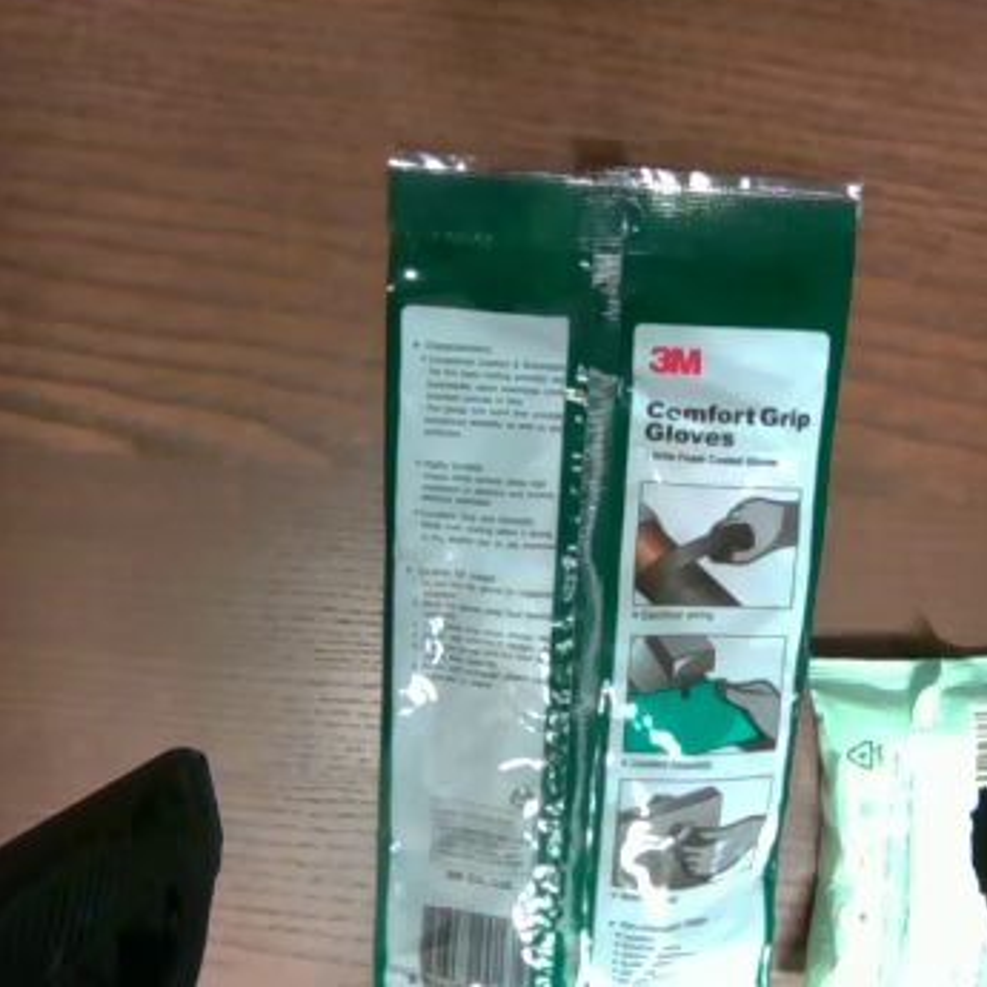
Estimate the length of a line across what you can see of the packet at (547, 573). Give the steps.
Physical size: about 13.3 cm
Endpoints: (391, 571), (815, 579)
Size in pixels = sqrt((815 - 391)^2 + (579 - 571)^2) = 424 px
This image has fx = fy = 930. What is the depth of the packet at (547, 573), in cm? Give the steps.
Distance from the camera = focal length * physical size / size in pixels = 930 * 13.3 / 424 = 29.2 cm
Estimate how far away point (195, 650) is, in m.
0.299
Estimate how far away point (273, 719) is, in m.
0.305
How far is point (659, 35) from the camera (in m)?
0.274
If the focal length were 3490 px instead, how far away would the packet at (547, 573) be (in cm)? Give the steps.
Distance from the camera = focal length * physical size / size in pixels = 3490 * 13.3 / 424 = 109.5 cm
